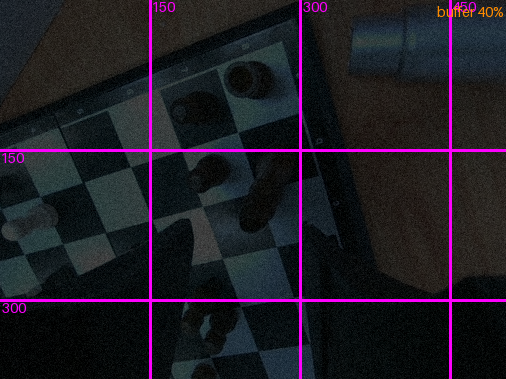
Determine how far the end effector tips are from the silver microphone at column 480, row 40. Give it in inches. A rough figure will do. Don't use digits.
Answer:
five inches
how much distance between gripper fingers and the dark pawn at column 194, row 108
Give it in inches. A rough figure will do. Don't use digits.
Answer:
two inches
